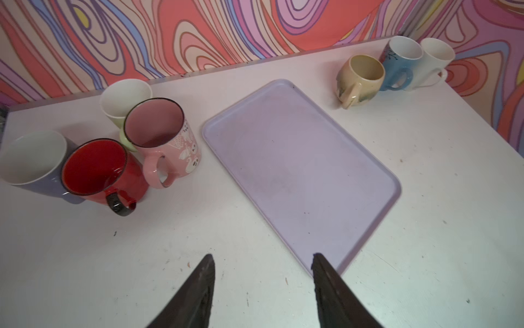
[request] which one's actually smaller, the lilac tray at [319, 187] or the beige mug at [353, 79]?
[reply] The beige mug
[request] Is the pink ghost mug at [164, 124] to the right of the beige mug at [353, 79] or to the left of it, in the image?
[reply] Left
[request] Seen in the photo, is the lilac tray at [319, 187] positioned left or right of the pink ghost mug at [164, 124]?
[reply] Right
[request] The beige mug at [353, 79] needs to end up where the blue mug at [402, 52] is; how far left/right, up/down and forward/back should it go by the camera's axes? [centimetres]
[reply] Right 15.1 cm, then up 8.5 cm, then forward 5.4 cm
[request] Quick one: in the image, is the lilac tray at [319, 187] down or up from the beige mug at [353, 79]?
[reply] Down
